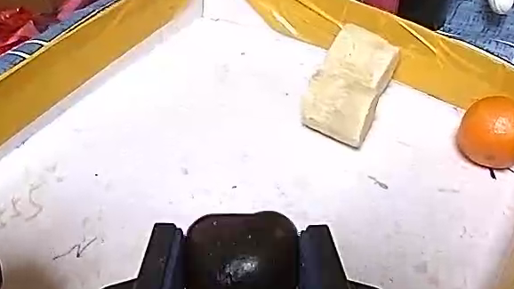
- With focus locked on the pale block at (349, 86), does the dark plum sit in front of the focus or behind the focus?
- in front of the focus
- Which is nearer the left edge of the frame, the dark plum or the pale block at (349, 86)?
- the dark plum
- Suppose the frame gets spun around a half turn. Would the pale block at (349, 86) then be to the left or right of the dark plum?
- left
